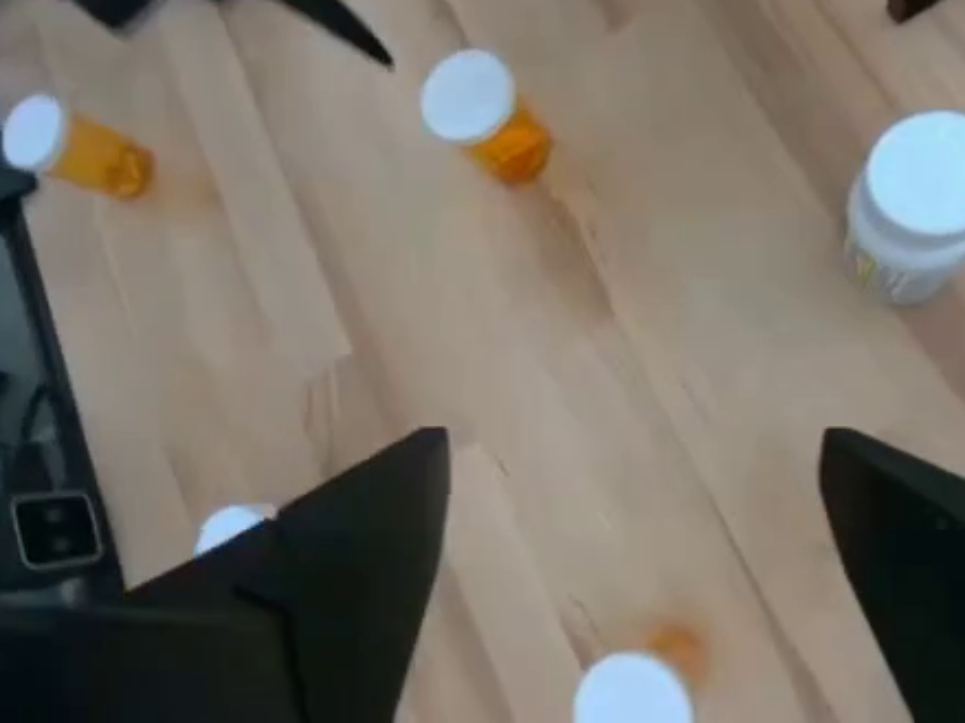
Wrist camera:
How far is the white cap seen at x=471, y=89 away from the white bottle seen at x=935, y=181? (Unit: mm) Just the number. 198
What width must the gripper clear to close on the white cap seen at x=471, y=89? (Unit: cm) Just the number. 4.4
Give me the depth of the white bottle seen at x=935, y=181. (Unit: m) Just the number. 0.234
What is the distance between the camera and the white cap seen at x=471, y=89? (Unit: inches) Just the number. 12.7
